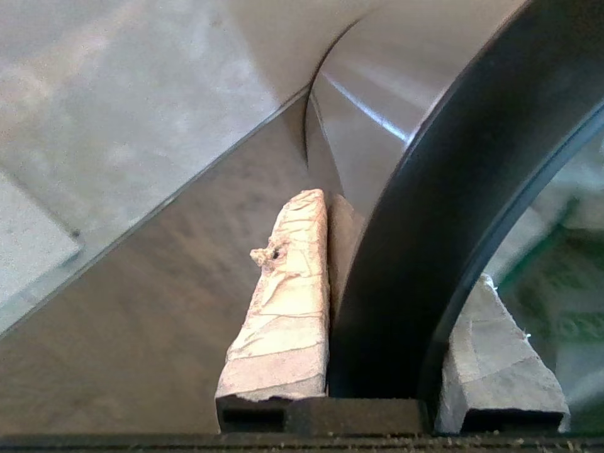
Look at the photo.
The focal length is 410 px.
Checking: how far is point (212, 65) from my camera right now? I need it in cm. 40.6cm
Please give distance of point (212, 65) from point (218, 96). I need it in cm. 2.9cm
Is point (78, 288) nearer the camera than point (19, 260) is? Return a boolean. false
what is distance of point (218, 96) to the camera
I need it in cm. 41.6cm
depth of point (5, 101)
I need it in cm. 42.2cm
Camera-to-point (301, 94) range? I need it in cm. 41.3cm
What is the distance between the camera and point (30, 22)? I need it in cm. 39.9cm
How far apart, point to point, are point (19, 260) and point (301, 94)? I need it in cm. 31.6cm
